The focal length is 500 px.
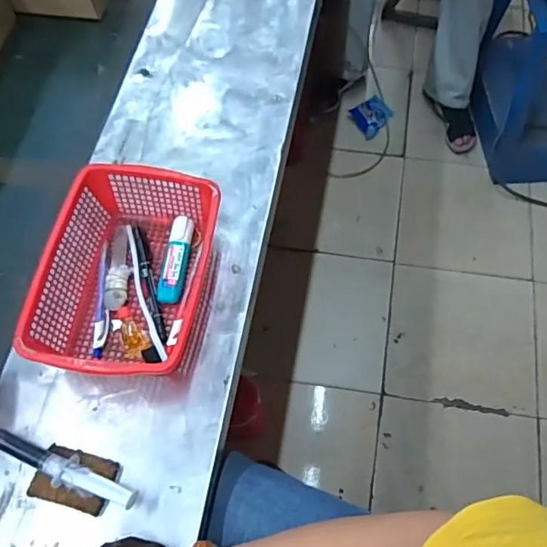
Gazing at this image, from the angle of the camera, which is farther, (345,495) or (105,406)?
(345,495)

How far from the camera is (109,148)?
2.163 feet

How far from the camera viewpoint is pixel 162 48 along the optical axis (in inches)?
29.68

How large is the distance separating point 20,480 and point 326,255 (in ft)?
3.636

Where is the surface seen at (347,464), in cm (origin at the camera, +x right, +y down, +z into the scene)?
(18.7, 47.9, 119.2)

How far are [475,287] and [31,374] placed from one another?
1217 mm

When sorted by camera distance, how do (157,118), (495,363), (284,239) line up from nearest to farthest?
(157,118), (495,363), (284,239)

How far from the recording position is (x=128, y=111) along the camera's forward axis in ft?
2.294

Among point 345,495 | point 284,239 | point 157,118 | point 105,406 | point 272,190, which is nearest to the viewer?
point 105,406

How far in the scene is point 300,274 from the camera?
4.802 ft

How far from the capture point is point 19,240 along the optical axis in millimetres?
635

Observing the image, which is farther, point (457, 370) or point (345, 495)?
point (457, 370)

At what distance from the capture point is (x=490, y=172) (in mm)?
1586

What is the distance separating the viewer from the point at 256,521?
466mm

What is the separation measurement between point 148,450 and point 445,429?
36.71 inches

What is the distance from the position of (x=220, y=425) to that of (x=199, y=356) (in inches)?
3.00

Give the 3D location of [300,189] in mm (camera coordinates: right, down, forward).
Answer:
(92, -247, 1582)

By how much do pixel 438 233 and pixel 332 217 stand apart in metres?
0.325

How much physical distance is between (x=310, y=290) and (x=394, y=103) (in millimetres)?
774

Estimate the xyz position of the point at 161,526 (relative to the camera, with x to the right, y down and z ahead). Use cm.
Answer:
(-10.1, 23.3, 45.1)

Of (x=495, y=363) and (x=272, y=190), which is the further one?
(x=495, y=363)

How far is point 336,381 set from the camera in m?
1.295

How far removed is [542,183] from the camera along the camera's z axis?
156.8 centimetres
